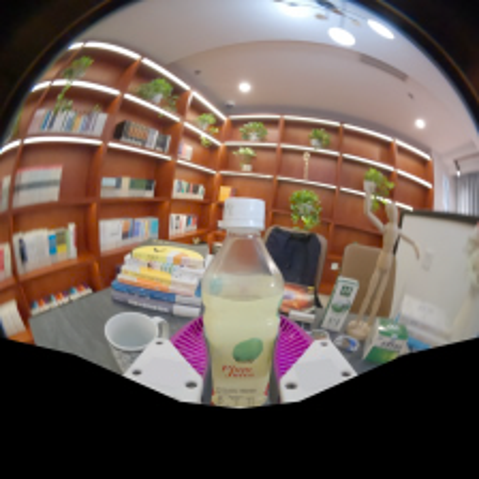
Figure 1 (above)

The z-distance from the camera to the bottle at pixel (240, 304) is 3.7 inches.
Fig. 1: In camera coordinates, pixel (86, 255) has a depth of 41.0 inches.
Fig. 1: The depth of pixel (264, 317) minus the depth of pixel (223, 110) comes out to -82.6 inches.
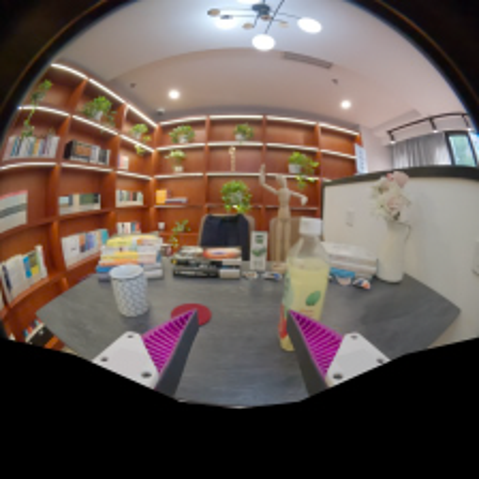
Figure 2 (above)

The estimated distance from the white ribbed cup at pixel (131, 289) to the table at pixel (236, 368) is 9.7 inches.
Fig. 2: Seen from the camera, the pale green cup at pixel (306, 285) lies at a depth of 8.9 inches.
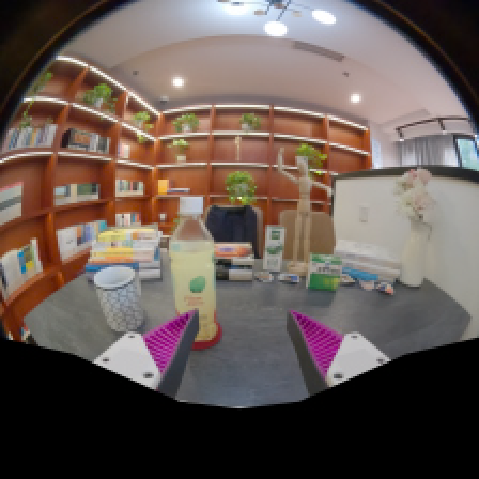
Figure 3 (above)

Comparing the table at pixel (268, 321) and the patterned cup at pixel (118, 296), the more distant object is the table.
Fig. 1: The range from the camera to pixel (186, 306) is 15.2 inches.
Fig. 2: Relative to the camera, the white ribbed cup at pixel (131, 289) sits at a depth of 12.5 inches.
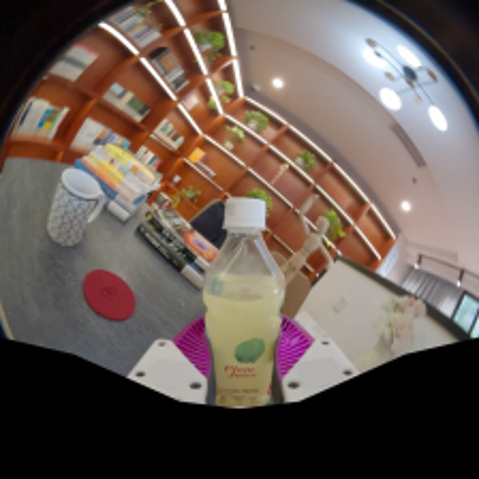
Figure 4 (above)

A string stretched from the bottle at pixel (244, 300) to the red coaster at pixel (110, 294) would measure 8.8 inches.
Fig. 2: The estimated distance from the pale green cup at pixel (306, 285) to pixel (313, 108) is 109.6 inches.
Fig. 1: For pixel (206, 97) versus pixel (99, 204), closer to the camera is pixel (99, 204).
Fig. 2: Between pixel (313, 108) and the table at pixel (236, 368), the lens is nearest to the table at pixel (236, 368).
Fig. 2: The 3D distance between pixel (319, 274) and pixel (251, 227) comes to 40.1 inches.
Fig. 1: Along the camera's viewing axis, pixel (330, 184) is 79.7 inches out.
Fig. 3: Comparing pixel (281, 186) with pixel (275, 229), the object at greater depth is pixel (281, 186).
